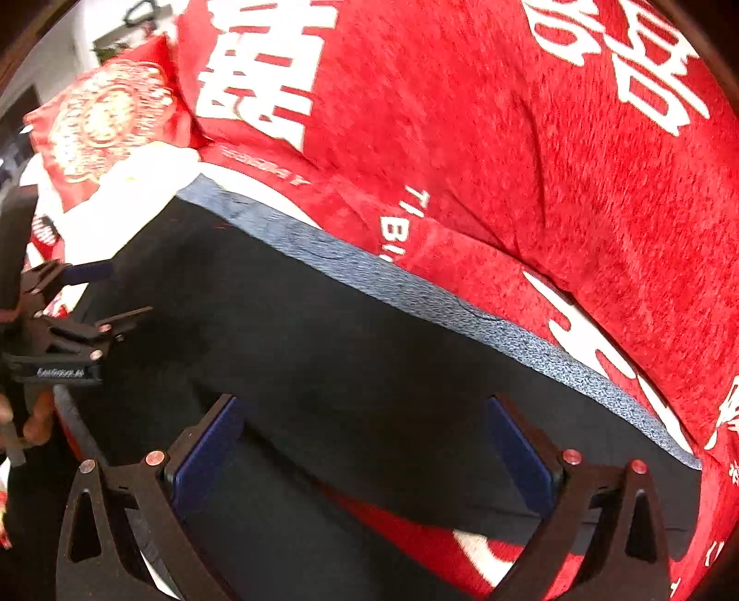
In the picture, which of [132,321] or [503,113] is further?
[503,113]

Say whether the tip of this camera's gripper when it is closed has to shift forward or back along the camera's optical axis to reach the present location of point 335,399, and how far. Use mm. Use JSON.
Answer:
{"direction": "forward", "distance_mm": 66}

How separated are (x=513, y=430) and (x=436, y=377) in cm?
12.1

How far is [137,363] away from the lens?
190mm

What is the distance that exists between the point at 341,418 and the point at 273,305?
114 mm

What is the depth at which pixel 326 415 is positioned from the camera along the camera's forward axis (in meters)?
0.19

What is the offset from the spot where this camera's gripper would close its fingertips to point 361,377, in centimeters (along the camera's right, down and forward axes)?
(-0.3, 1.0, 7.7)

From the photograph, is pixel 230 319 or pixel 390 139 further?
pixel 390 139

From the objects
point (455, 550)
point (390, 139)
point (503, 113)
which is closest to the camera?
point (455, 550)

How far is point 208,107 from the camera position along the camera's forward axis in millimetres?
389

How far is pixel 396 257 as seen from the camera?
0.30m

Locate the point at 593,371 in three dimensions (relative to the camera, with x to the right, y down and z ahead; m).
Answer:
(0.222, 0.055, 0.204)

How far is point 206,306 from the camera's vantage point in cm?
23.5

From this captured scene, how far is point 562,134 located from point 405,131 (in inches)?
6.80

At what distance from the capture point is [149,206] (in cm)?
32.4

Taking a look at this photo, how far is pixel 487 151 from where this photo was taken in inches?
8.81

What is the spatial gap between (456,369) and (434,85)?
278mm

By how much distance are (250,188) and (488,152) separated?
303 mm

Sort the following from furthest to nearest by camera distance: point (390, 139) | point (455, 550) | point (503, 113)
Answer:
point (390, 139) > point (503, 113) > point (455, 550)

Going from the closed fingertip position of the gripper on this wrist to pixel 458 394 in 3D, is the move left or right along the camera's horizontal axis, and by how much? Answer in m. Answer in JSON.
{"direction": "right", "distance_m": 0.069}

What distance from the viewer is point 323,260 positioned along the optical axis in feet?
0.86

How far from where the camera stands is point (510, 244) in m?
0.27

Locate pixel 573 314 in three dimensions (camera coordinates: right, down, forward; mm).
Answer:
(232, -1, 251)

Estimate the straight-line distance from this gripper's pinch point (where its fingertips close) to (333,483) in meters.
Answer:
0.08

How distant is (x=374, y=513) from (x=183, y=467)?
0.13 m

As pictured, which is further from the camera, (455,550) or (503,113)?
(503,113)

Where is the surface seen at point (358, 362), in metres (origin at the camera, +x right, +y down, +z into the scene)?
(-0.004, 0.036, 0.213)
